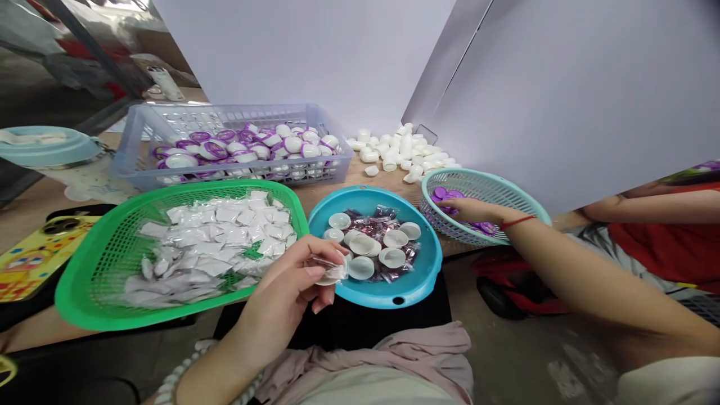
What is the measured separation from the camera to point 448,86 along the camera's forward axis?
61.2 cm

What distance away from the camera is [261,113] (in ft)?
1.594

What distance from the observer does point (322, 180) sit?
50.7 centimetres

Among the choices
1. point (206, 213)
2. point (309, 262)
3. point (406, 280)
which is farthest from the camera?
point (206, 213)

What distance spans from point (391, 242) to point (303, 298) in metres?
0.201

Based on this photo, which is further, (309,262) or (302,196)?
(302,196)

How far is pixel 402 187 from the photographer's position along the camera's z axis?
547mm

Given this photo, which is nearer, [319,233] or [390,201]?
[319,233]

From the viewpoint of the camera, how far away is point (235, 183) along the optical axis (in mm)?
339

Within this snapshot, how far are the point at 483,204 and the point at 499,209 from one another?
0.030 meters

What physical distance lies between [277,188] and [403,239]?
282 millimetres

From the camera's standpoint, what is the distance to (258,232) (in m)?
0.342

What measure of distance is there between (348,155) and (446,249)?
37.0 centimetres

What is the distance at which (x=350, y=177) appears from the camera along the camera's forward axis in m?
0.558

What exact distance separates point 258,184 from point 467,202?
17.04 inches

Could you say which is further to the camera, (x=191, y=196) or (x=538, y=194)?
(x=538, y=194)

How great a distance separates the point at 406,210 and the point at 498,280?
1168 mm

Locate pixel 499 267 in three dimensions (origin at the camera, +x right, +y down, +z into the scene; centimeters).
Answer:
(86.8, 51.0, 108.2)

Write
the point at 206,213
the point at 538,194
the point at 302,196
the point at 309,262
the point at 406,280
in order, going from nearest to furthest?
the point at 309,262 < the point at 406,280 < the point at 206,213 < the point at 302,196 < the point at 538,194

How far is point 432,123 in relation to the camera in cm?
79.7

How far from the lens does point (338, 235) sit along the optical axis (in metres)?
0.335

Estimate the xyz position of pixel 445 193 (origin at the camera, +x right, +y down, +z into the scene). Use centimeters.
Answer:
(26.4, -4.3, 53.7)

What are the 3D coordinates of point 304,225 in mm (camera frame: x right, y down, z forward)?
(-89, 47, 292)
